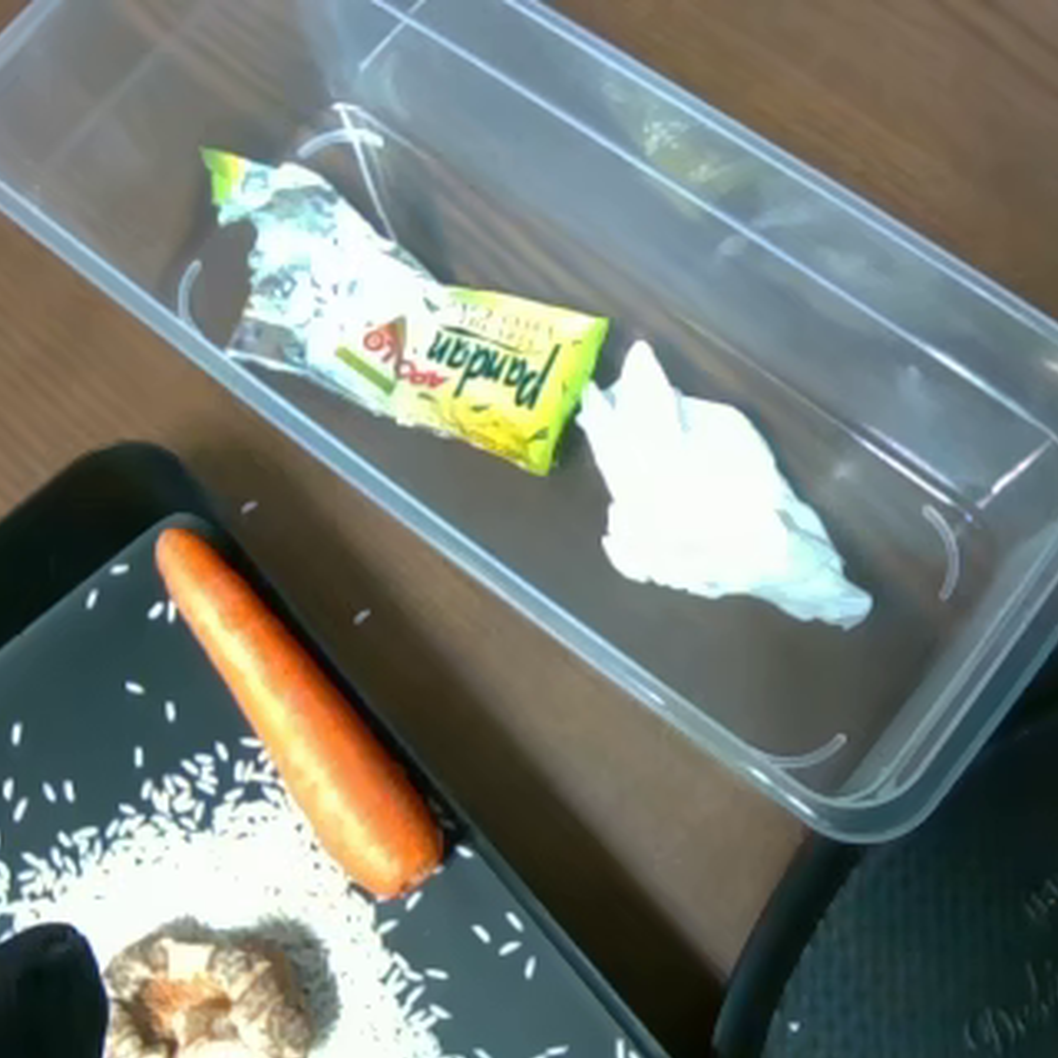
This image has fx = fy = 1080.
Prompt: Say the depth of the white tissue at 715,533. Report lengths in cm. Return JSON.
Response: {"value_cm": 31.4}

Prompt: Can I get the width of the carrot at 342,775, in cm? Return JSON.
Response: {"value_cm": 2.6}

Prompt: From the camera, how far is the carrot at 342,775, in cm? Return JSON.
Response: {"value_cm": 31.1}

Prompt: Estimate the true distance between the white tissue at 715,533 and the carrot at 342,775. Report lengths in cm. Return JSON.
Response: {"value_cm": 12.9}

